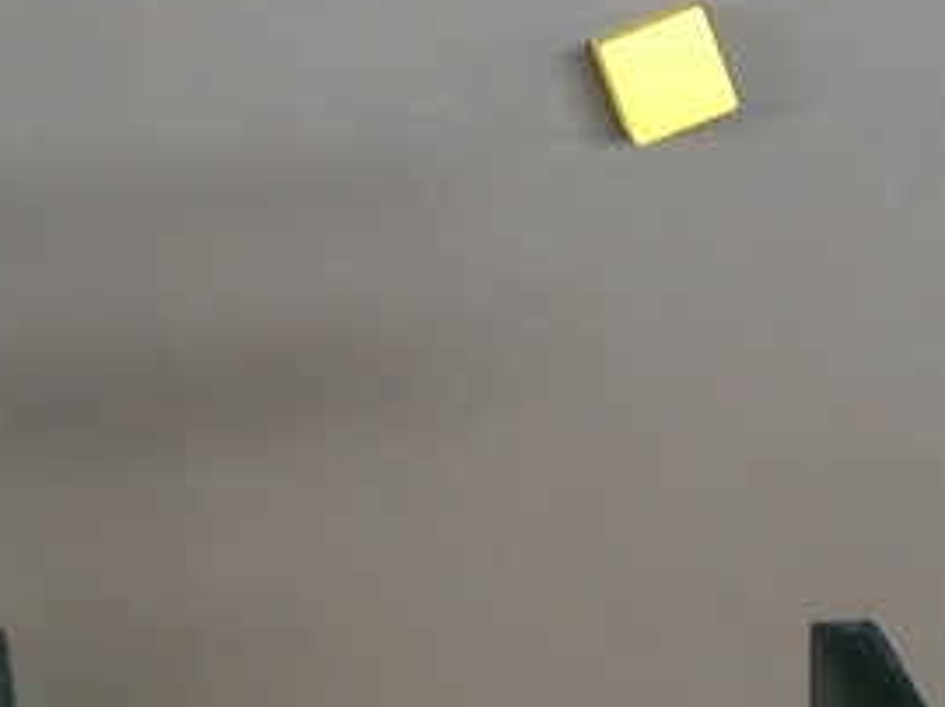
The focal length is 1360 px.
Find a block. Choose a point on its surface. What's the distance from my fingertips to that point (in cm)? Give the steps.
Where the fingertips would meet: at (413, 649), depth ≈ 16.4 cm
Block: at (659, 64), depth ≈ 62.1 cm
Forward = object depth - fingertip depth = 62.1 - 16.4 = 45.7 cm
Right of the fingertips ≈ 8.3 cm
Down from the fingertips ≈ -10.2 cm
Straight-line distance = sqrt(forward^2 + right^2 + down^2) = sqrt(45.7^2 + 8.3^2 + (-10.2)^2) = 47.6 cm
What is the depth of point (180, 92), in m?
0.661
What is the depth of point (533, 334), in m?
0.679
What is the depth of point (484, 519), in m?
0.694
